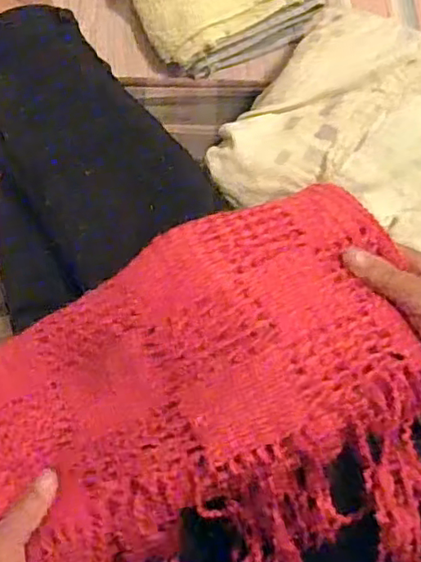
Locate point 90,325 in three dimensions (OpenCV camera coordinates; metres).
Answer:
(-0.084, 0.029, 0.424)

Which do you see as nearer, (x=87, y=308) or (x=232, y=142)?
(x=87, y=308)

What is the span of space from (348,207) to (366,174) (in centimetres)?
5.5

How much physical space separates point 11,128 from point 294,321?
0.981ft

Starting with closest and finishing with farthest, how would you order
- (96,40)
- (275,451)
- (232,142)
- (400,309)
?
(275,451), (400,309), (232,142), (96,40)

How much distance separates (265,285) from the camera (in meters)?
0.426

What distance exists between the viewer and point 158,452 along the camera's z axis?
0.406 m

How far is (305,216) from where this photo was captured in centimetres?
47.7

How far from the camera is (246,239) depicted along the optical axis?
1.449 ft

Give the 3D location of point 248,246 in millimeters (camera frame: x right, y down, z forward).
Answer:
(24, -27, 438)

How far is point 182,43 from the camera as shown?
2.050ft

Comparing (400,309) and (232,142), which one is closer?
(400,309)

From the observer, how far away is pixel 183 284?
0.419 meters

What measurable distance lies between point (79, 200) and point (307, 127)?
20.6 cm

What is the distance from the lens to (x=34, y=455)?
0.417 meters

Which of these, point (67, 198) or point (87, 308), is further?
point (67, 198)

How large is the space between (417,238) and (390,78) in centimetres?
15.2

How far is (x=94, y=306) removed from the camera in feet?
1.397

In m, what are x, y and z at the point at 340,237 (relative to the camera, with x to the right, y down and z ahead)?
(0.093, -0.036, 0.474)

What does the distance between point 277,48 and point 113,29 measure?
7.48 inches

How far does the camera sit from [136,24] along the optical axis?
0.673 meters

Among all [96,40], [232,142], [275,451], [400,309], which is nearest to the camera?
[275,451]

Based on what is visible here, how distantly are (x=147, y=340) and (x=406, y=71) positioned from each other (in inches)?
14.13
